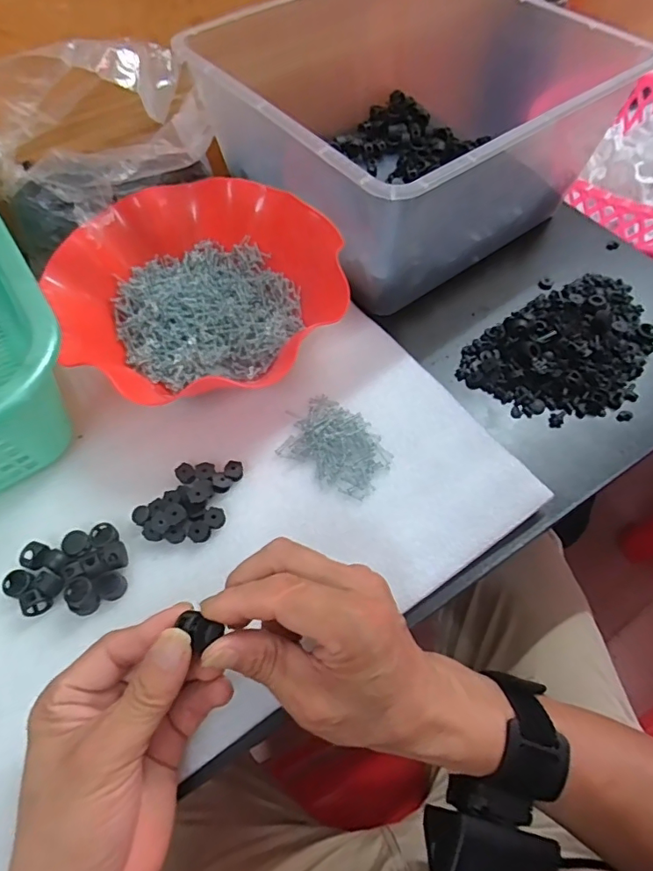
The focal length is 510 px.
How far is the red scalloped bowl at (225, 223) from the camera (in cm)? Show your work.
Edge pixels: (41, 290), (351, 292)
Real size ~ 25.0 cm
Size in the image = sqrt((351 - 41)**2 + (292 - 290)**2) = 310 px
Distance from the camera = focal length * real size / size in the image = 510 * 25.0 / 310 = 41.1 cm
